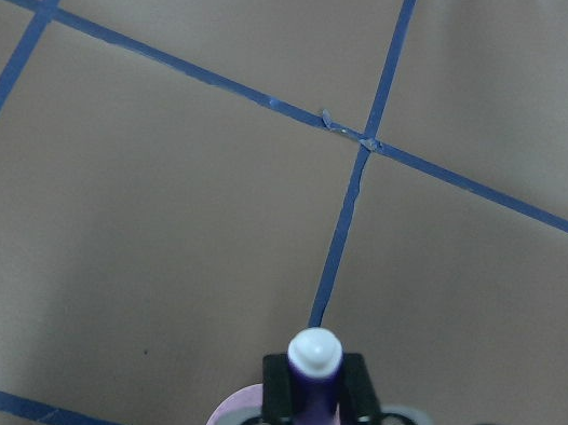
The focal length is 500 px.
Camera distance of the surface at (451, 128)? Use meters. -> The surface at (451, 128) sits about 0.407 meters away.
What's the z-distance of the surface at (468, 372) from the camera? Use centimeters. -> I'd estimate 36.7 centimeters.
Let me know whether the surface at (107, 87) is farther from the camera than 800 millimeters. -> No
